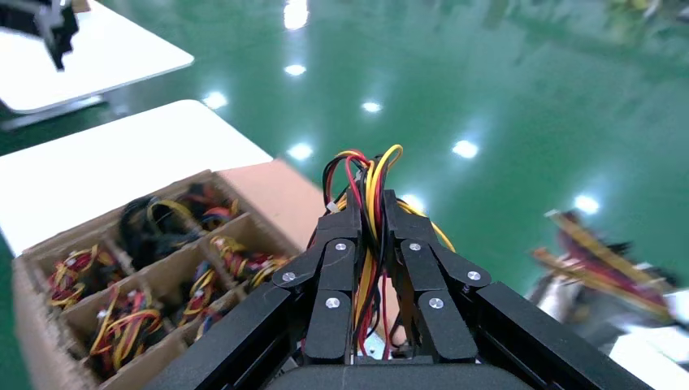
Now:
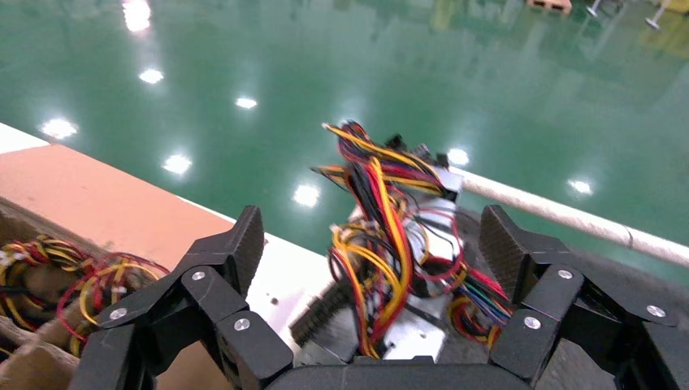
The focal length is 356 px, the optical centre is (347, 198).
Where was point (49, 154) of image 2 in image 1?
[277, 170]
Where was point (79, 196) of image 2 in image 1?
[305, 218]
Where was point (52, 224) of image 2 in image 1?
[292, 242]
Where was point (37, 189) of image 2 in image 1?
[277, 206]
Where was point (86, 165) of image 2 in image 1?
[305, 187]
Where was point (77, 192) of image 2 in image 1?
[303, 214]
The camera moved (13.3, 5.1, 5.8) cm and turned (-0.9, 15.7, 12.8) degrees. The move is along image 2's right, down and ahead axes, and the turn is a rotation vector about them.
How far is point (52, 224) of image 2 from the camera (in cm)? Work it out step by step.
Same point in image 1: (292, 242)
Lens distortion: small
Corrected for the turn = (292, 242) rotated by (0.9, -15.7, -12.8) degrees = (198, 263)
Shift in x = 198 - 52 = 146 px
Pixels from centre = 198 - 347 = -149 px
Depth = (focal length * move right - pixels from centre * move ahead) / shift = (356 * 13.3 - (-149) * 5.8) / 146 = (4734.8 - (-864.2)) / 146 = 5599 / 146 = 38.3 cm
